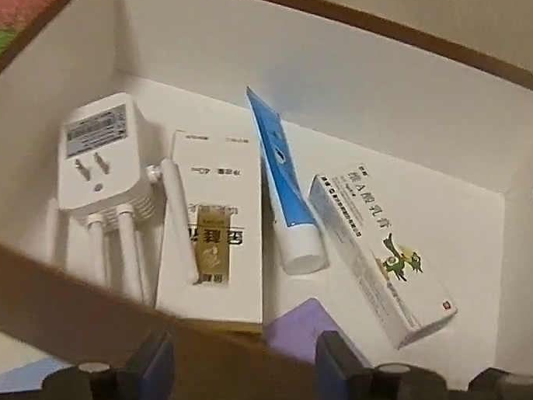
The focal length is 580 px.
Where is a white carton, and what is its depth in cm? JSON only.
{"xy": [411, 303], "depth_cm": 33.6}
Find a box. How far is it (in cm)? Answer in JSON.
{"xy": [463, 130], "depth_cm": 40.1}
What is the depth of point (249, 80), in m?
0.434
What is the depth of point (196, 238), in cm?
33.4
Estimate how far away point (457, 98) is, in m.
0.381
